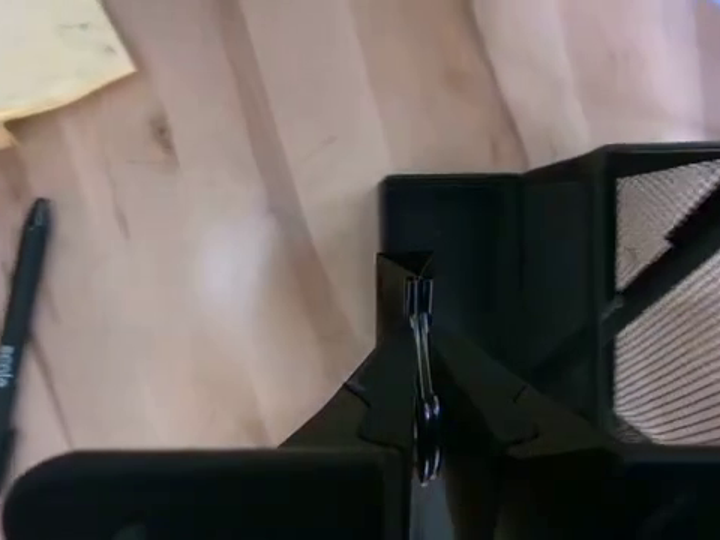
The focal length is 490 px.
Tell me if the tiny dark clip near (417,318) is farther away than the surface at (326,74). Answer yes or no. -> No.
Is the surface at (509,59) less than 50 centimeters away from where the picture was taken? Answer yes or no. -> Yes.
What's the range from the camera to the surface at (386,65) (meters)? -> 0.209 meters, roughly.
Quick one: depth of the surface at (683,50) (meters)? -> 0.207 meters from the camera.
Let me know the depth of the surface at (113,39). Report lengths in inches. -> Roughly 7.8 inches.
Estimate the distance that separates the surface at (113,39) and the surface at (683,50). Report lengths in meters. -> 0.243 meters or so.
